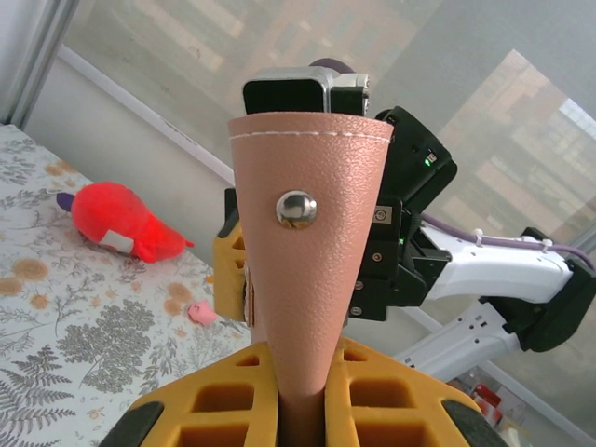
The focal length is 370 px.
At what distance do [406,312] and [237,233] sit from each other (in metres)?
0.773

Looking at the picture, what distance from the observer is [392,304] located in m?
0.305

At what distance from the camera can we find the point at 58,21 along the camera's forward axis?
66.8 cm

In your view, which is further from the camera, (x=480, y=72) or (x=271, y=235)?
(x=480, y=72)

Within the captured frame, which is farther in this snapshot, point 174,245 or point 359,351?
point 174,245

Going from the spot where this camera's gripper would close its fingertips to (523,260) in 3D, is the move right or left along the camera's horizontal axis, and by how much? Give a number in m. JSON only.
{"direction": "right", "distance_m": 0.234}

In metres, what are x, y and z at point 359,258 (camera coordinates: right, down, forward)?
(0.012, 0.007, 0.069)

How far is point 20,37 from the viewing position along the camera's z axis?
2.233 ft

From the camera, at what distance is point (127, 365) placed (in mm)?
466

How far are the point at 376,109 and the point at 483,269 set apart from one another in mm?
460

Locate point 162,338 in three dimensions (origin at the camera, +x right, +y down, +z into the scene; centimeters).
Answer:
(-19.3, 16.8, 53.5)

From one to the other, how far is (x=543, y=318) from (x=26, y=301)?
0.616 m

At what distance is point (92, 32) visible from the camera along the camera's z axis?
735mm

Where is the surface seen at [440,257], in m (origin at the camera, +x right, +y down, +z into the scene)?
(0.125, 0.029, 0.313)

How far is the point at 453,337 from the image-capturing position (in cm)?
46.2

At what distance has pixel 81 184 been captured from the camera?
68.9 cm

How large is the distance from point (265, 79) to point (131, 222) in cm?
47.2

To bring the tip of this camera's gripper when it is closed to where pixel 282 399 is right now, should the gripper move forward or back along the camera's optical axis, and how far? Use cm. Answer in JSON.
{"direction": "back", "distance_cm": 2.6}

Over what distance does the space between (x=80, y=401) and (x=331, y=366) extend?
0.436m

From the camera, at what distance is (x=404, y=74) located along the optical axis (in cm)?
69.6

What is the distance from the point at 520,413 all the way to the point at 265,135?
1115mm

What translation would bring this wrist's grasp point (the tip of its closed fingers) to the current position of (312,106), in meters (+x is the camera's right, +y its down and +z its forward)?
(0.007, -0.092, 0.086)

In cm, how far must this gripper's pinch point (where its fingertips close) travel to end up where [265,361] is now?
1.8

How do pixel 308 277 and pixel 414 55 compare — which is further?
pixel 414 55

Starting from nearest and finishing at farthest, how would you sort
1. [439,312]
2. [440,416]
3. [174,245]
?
[440,416], [174,245], [439,312]

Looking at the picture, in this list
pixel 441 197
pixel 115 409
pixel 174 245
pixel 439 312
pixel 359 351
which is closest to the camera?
pixel 359 351

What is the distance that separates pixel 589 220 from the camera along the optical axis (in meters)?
0.749
